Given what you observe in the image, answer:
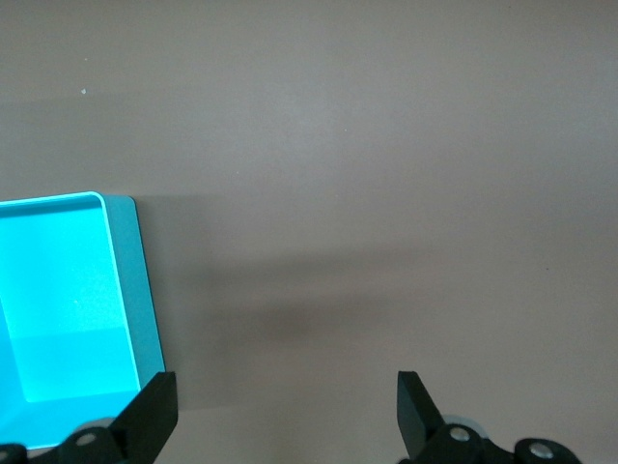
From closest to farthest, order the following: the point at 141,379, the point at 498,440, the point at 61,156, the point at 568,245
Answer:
the point at 141,379 < the point at 61,156 < the point at 568,245 < the point at 498,440

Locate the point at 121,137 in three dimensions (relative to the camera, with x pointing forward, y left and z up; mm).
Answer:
(509, 261, 135)

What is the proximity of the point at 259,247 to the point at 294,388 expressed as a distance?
22.8cm

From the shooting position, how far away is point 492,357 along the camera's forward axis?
0.582 m

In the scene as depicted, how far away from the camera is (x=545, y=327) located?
1.889ft

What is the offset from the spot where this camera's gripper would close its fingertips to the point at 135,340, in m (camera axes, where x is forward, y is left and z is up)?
(0.309, 0.214, -0.071)

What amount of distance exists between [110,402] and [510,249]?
25.22 inches

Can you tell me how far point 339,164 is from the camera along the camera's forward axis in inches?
20.64

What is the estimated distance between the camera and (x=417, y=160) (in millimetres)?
527

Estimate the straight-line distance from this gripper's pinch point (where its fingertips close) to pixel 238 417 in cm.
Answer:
48.7

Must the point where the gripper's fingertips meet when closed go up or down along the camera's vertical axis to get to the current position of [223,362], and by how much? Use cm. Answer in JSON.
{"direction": "down", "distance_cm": 12.9}

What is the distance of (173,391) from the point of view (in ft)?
0.480

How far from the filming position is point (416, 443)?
0.396 feet

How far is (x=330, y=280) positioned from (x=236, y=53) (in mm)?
339

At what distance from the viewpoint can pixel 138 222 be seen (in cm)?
52.7

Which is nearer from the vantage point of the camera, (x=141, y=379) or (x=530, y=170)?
(x=141, y=379)

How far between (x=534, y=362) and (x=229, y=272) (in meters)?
0.495

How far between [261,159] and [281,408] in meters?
0.382

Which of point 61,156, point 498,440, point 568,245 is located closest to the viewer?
point 61,156

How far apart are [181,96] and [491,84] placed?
1.397 feet

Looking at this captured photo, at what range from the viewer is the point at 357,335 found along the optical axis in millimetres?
568

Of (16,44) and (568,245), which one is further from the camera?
(568,245)

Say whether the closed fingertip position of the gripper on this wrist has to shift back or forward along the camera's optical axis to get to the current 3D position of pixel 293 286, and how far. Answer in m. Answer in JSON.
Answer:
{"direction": "forward", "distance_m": 0.387}

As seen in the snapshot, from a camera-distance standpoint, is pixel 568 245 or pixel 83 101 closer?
pixel 83 101

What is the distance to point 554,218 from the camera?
547mm

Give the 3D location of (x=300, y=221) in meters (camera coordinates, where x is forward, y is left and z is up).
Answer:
(0.536, 0.016, 0.020)

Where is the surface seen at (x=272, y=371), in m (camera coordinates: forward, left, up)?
(0.574, 0.060, -0.208)
